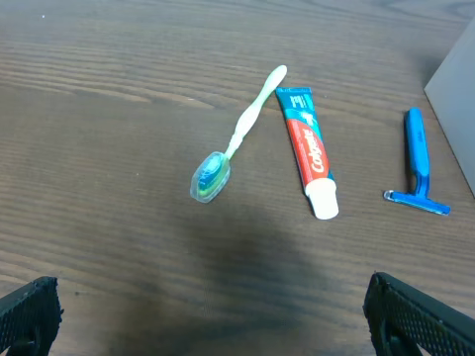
the tube at (295, 100) - width (cm): 2
depth at the toothbrush at (211, 176) (cm): 23
d(the tube at (295, 100), the toothbrush at (211, 176)) (cm): 12
